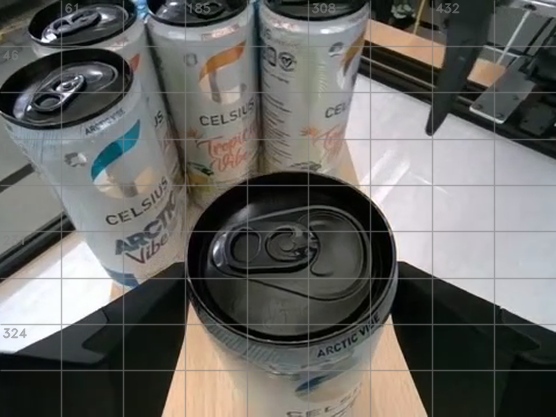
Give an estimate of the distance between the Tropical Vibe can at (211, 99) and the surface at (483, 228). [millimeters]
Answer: about 406 mm
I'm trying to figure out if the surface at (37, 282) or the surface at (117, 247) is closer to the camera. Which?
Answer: the surface at (117, 247)
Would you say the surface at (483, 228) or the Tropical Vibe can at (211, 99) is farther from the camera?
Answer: the surface at (483, 228)
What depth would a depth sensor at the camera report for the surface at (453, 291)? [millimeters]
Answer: about 88 mm
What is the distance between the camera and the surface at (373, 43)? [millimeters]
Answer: about 715 mm
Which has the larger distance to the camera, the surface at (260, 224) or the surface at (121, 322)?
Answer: the surface at (260, 224)
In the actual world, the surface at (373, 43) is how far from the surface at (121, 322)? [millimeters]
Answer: about 756 mm
